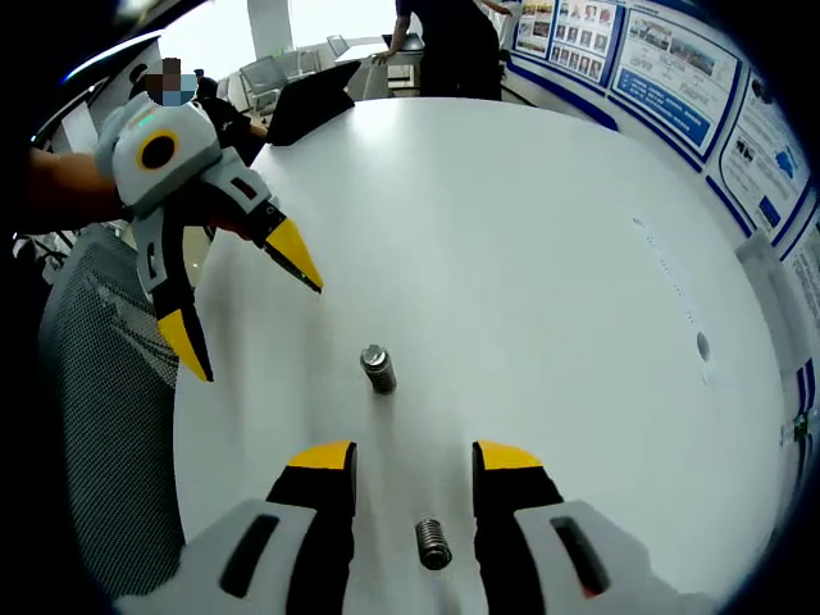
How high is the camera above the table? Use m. 0.187 metres
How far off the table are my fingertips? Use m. 0.047 metres
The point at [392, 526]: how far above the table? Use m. 0.000 metres
